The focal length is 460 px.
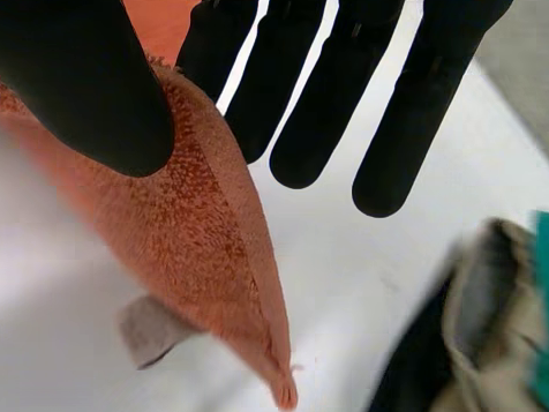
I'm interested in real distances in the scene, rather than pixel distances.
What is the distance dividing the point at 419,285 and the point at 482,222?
0.136 meters

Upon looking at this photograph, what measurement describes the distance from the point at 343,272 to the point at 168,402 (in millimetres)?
156

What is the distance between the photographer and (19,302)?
234 millimetres

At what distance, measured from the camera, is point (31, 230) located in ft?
0.808

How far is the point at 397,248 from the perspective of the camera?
1.273 ft

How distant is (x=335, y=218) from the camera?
36.3 centimetres

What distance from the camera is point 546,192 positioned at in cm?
58.7

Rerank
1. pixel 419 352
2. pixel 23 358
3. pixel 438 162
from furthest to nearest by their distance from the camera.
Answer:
pixel 438 162
pixel 419 352
pixel 23 358

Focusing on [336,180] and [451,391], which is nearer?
[451,391]

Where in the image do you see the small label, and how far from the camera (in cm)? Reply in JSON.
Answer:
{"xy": [151, 331], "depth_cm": 26.2}

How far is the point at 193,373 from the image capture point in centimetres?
26.8

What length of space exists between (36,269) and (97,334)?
0.050 m

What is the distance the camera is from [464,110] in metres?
0.559

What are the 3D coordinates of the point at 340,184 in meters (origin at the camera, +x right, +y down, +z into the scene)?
(0.054, -0.018, 0.381)

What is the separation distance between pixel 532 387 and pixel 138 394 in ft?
0.681

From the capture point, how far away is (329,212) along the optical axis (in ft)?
1.187

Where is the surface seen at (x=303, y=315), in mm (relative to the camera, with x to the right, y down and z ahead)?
(20, 75, 317)
